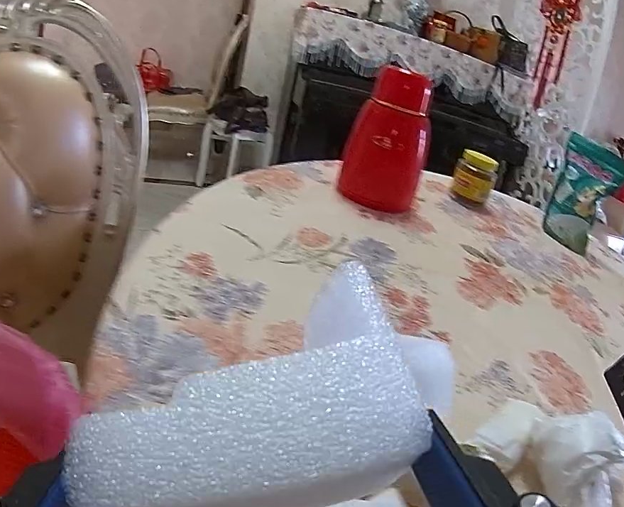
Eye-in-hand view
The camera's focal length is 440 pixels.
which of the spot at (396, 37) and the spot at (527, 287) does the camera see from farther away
The spot at (396, 37)

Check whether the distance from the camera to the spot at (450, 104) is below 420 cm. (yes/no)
Yes

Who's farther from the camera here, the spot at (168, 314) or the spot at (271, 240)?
The spot at (271, 240)

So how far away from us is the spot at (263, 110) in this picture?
Around 240 cm

